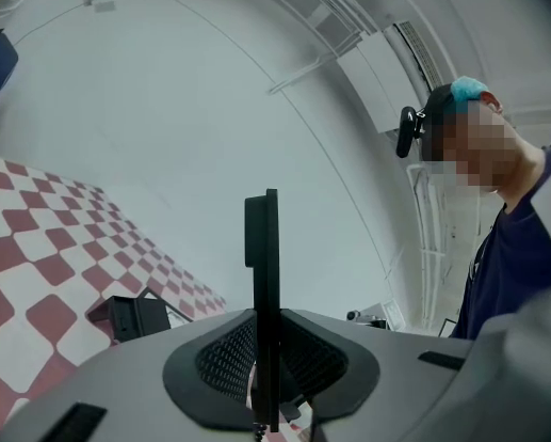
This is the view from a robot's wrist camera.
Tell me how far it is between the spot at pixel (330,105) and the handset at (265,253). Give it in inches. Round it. Somewhere around 70 in.
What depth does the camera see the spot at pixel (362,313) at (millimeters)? 262 mm from the camera.
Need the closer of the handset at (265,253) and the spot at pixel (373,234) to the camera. The handset at (265,253) is closer.
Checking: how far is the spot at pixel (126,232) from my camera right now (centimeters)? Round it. I'd say 56 cm.
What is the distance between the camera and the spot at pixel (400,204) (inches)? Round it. Depth: 78 in.
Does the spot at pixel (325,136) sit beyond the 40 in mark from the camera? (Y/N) Y
